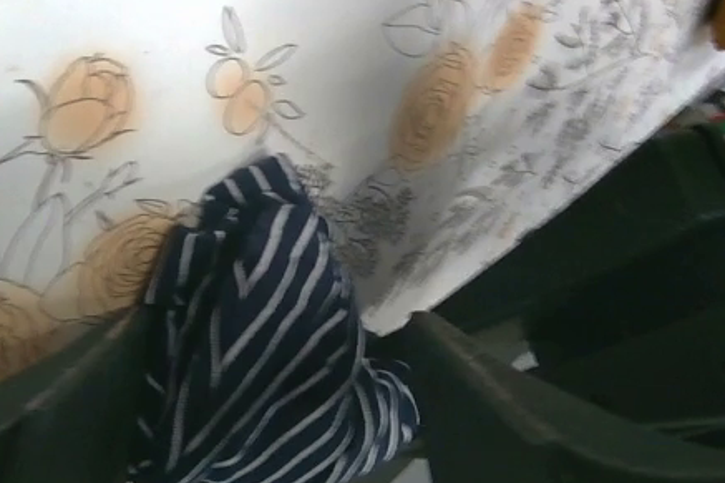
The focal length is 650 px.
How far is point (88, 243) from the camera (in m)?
0.13
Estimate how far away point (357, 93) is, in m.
0.17
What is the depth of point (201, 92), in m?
0.13
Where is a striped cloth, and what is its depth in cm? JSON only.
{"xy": [267, 404], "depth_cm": 13.9}
